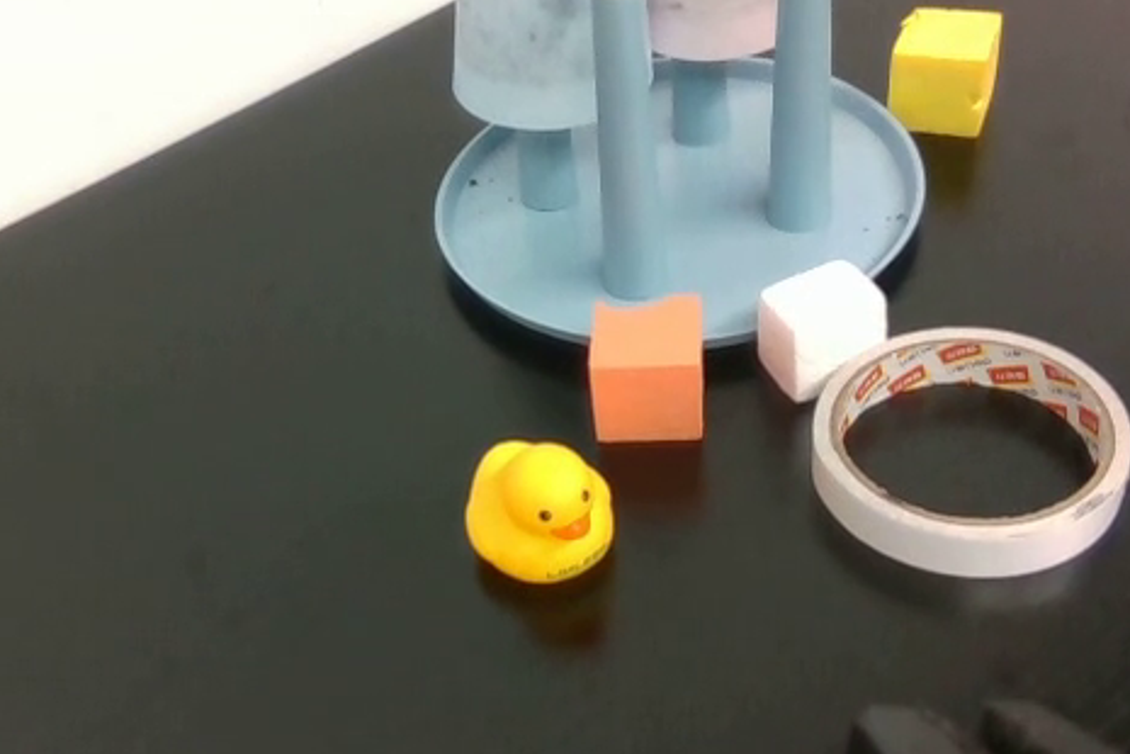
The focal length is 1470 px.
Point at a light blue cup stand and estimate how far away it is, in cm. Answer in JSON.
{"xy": [756, 169], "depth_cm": 65.3}
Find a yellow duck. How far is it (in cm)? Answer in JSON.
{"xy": [540, 509], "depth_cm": 48.1}
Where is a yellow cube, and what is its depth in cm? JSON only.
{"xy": [946, 52], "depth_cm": 63.2}
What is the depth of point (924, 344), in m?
0.532
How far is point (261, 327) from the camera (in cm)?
62.6
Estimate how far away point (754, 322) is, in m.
0.575
